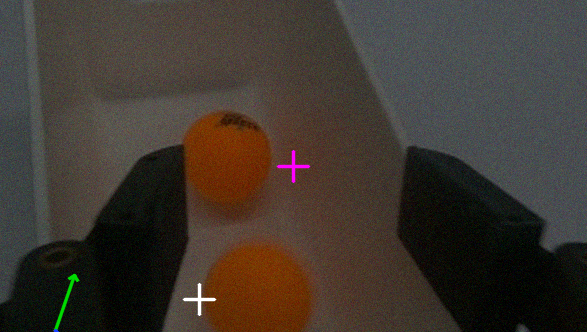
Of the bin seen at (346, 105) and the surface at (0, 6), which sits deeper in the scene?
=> The surface at (0, 6).
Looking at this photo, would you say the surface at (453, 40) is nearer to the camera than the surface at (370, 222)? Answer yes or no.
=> No.
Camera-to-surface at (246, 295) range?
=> 6.1 in.
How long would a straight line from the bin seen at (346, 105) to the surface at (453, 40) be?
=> 7.3 in.
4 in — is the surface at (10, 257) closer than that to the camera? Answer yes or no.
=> No.
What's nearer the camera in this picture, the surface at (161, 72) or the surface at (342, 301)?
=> The surface at (342, 301).
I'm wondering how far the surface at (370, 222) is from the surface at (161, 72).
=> 5.3 in.
